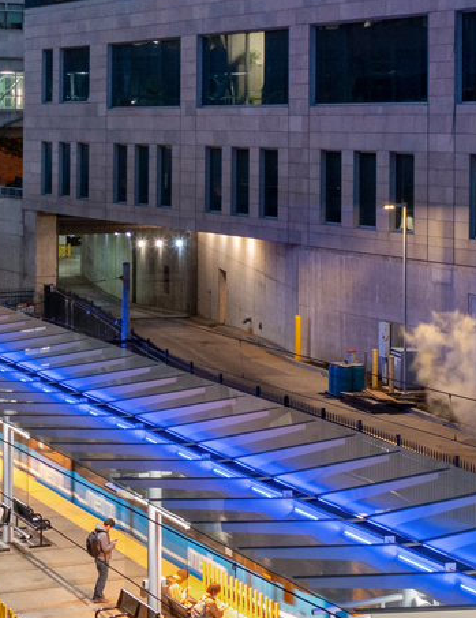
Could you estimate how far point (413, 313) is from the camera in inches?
1752

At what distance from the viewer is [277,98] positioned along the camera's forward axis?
169 feet

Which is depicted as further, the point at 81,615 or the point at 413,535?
the point at 81,615

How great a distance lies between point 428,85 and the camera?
1724 inches

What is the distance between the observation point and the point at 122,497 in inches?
876

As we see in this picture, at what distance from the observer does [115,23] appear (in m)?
61.2

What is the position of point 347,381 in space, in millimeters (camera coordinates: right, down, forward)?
(3199, 2120, 44765)

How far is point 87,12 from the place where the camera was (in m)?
63.2

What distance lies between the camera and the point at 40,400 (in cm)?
2763

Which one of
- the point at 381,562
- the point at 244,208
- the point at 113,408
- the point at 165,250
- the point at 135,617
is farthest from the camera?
the point at 165,250

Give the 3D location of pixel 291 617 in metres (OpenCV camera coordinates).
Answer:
(0.67, 3.87, 19.10)

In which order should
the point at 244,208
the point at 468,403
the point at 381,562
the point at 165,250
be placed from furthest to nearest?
the point at 165,250
the point at 244,208
the point at 468,403
the point at 381,562

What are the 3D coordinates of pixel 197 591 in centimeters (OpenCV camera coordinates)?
(-66, 457, 2470)

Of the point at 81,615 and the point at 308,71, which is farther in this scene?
the point at 308,71

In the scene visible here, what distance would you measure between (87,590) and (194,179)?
103ft

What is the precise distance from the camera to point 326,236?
48411mm

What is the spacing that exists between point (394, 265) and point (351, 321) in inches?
126

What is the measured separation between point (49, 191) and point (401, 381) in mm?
27188

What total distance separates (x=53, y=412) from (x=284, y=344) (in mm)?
27087

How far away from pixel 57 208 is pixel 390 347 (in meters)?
24.7

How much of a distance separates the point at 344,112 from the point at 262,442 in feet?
83.2

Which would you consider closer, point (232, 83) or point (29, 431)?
point (29, 431)

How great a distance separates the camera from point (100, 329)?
193 feet
